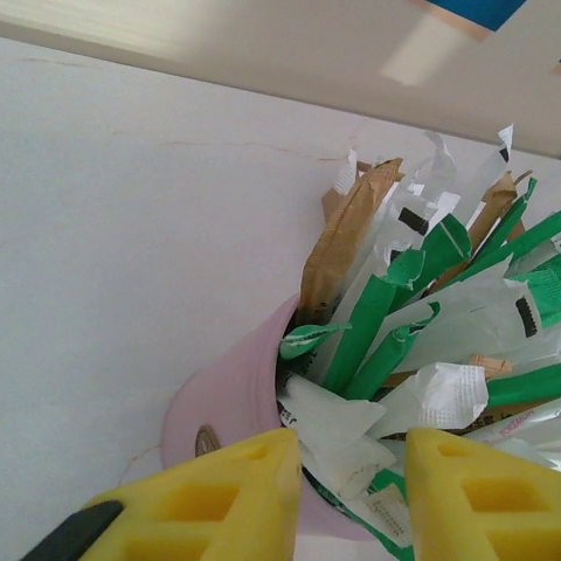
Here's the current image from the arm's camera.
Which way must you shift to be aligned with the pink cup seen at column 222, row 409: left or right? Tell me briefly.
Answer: Left, judging by the image.
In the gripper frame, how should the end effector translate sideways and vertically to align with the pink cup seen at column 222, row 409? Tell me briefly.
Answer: Go 5.1 cm to the left and 5.4 cm down.
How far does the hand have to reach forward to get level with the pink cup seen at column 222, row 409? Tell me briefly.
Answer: The pink cup seen at column 222, row 409: 7.3 cm.
